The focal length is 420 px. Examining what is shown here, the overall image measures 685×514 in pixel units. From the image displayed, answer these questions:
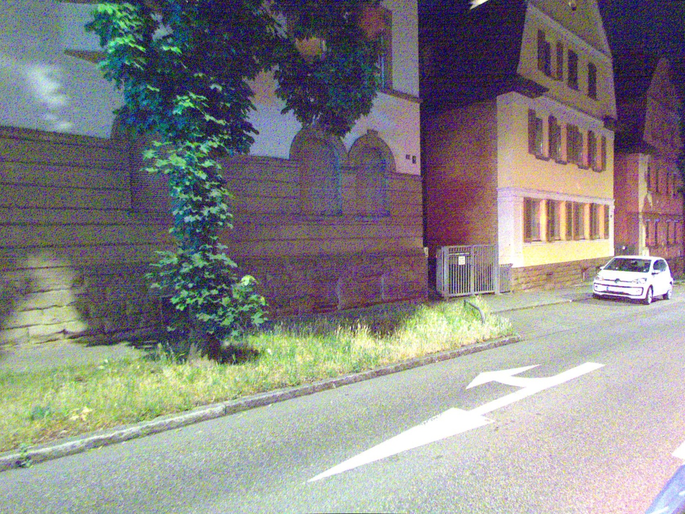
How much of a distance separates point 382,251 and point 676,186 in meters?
26.4

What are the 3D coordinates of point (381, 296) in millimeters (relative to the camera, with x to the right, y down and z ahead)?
(980, 938, 10492)

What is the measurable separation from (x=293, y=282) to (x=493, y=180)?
30.9ft

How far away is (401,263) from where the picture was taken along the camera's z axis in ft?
35.6

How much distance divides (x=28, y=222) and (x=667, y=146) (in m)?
31.4

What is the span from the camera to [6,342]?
6.03m

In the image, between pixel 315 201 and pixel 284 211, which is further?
pixel 315 201

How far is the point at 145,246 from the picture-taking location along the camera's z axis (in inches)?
281

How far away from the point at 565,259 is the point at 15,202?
17.3 metres

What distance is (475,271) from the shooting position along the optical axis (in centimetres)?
1547

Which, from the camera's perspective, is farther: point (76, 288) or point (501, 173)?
point (501, 173)

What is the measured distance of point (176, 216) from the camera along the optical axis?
4912 mm

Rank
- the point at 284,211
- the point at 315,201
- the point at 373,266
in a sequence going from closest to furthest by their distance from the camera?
1. the point at 284,211
2. the point at 315,201
3. the point at 373,266

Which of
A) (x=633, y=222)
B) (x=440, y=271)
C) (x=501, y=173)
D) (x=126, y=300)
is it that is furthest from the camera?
(x=633, y=222)

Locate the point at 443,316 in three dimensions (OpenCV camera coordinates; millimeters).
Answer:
(1910, 1076, 7948)

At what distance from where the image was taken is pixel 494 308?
10.6 m

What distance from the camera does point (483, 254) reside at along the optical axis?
15458mm

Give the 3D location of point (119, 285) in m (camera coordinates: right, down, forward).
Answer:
(-3.53, 0.43, 6.86)

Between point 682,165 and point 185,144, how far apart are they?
2678cm

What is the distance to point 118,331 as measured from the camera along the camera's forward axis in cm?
692

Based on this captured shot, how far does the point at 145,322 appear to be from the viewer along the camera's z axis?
7.11m

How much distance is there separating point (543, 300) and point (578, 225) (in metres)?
11.2

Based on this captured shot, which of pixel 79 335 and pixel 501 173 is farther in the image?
pixel 501 173
